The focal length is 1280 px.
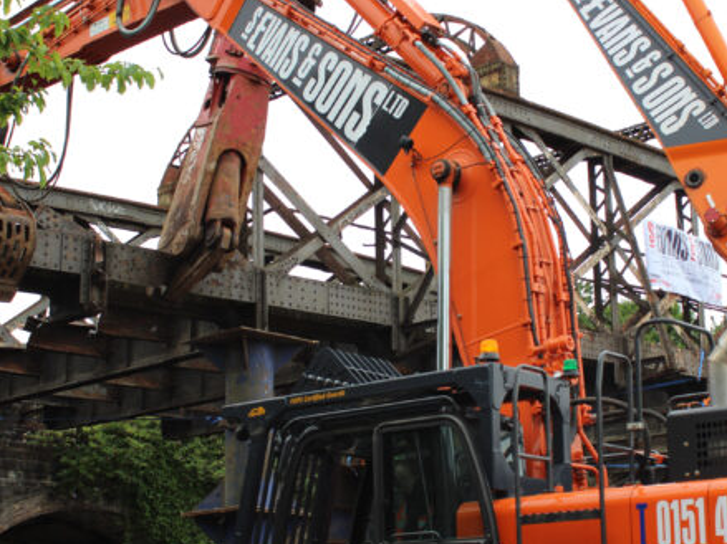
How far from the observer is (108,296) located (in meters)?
14.0

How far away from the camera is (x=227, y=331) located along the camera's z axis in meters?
13.1

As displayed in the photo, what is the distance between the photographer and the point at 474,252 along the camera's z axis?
9.35 meters

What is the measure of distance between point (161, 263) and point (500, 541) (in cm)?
830

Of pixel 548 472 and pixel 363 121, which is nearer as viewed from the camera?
pixel 548 472

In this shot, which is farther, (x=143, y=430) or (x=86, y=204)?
(x=143, y=430)

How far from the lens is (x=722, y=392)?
6.45 meters

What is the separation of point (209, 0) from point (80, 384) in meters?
5.74

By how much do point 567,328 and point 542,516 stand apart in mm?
3271

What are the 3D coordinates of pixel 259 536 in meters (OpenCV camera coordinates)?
(-0.55, 1.39, 6.72)

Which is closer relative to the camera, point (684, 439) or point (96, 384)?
point (684, 439)

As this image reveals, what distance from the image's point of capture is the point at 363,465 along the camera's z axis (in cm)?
679

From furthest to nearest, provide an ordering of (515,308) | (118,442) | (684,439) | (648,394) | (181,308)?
(118,442)
(648,394)
(181,308)
(515,308)
(684,439)

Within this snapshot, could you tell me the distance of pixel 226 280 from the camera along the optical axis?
14.1 meters

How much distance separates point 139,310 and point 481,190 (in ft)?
20.0

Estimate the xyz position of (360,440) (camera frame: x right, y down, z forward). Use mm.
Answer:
(-17, 867, 6566)

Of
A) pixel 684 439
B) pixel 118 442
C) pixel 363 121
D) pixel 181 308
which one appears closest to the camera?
pixel 684 439

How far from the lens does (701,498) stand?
5.47m

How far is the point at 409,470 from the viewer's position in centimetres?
619

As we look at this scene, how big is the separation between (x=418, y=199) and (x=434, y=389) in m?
4.09

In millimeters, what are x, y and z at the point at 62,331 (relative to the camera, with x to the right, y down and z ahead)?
(-3625, 720, 15570)

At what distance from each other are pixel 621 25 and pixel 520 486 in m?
5.84

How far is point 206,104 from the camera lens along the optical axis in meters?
13.6
